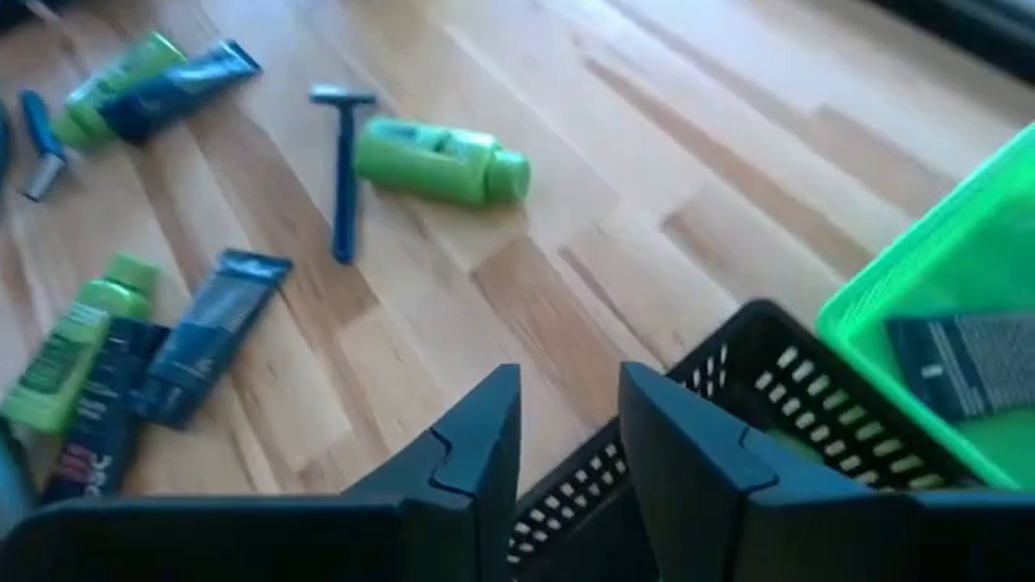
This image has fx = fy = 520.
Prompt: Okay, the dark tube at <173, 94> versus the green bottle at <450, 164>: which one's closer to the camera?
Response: That's the green bottle.

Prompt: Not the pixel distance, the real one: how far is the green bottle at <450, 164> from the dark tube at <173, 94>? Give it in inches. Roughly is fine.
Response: Straight line: 9 inches.

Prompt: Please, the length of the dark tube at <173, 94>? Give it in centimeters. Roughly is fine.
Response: 10 centimeters or so.

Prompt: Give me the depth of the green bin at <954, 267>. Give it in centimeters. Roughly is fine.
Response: 22 centimeters from the camera.

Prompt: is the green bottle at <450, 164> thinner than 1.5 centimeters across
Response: no

